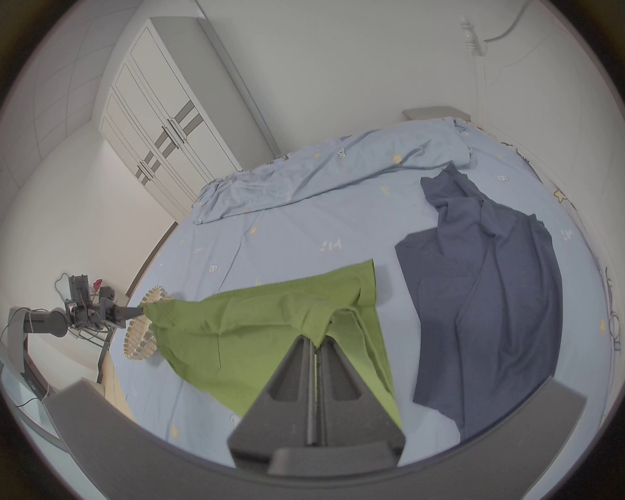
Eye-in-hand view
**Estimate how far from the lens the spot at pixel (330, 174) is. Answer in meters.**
0.532 meters

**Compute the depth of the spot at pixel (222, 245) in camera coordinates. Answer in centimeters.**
58.7 centimeters

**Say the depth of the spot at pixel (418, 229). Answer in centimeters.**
32.1 centimeters

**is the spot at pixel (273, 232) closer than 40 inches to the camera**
yep

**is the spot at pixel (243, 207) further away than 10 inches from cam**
yep

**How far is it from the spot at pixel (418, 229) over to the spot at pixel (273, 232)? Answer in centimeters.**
38.9 centimeters

